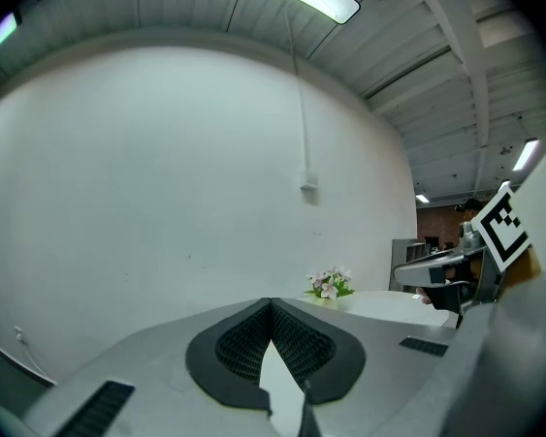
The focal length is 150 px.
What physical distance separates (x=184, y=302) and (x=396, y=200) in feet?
5.787

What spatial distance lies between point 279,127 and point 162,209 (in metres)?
0.647

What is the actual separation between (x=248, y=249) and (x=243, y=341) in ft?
1.646

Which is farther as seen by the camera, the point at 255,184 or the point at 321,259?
the point at 321,259

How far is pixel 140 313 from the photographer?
13.71 inches

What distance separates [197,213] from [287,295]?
1.688 feet

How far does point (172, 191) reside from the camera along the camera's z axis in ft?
1.503

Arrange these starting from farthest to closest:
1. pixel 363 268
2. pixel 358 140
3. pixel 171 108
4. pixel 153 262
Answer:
pixel 358 140 > pixel 363 268 > pixel 171 108 > pixel 153 262

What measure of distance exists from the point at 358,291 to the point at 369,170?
35.04 inches

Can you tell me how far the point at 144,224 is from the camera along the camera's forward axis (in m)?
0.405

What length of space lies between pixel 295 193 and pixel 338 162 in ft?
1.362

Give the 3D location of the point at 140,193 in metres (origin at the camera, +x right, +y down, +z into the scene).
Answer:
(-0.467, -0.097, 0.405)

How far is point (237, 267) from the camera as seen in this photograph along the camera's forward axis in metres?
0.533

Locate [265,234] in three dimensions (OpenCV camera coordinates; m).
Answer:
(-0.032, 0.068, 0.598)

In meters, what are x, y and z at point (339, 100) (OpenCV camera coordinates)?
(0.546, -0.963, 0.965)

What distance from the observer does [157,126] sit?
44.0cm

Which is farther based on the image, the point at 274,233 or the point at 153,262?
the point at 274,233

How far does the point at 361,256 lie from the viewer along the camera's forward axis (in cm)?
86.4

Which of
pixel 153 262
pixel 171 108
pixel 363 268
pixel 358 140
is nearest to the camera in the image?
pixel 153 262

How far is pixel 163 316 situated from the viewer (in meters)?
0.385

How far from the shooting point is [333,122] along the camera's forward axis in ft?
2.861

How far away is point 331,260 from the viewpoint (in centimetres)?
74.2
